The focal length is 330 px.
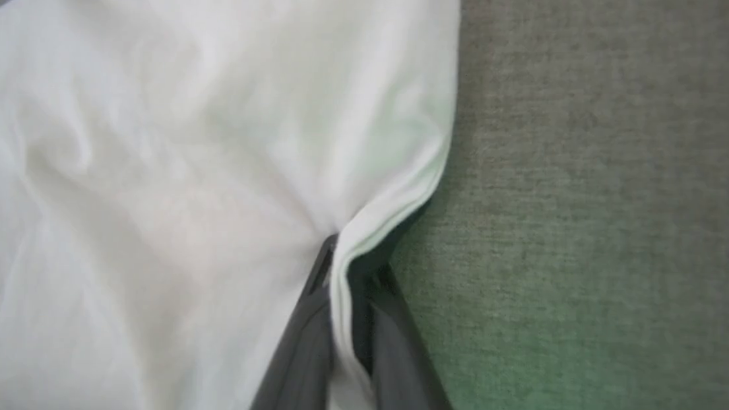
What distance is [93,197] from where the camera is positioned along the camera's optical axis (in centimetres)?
10.4

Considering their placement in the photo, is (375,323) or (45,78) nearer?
(375,323)

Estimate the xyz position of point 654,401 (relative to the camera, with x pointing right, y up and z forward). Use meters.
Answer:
(0.070, -0.048, 0.077)

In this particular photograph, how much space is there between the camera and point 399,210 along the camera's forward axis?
0.081 meters

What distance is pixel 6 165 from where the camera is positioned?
0.110 meters

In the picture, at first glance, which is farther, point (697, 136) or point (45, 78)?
point (45, 78)

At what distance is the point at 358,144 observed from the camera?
3.31 inches

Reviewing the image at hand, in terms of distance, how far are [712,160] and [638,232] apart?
0.025 m

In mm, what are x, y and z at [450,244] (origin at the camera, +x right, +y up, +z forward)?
(23, -10, 87)

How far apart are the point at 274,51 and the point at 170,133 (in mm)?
40

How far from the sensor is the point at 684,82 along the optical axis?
79 millimetres

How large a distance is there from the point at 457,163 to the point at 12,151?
15.4 cm

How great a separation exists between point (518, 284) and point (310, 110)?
0.233 ft

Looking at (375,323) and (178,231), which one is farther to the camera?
(178,231)

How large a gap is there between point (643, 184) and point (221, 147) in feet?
0.365

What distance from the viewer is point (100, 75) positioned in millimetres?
102

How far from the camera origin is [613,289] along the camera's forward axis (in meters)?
0.080

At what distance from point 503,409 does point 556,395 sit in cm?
1.3

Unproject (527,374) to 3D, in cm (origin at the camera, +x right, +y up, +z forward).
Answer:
(4.1, -4.3, 8.3)

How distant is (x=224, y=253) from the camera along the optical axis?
95mm

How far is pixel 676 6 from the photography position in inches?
3.21
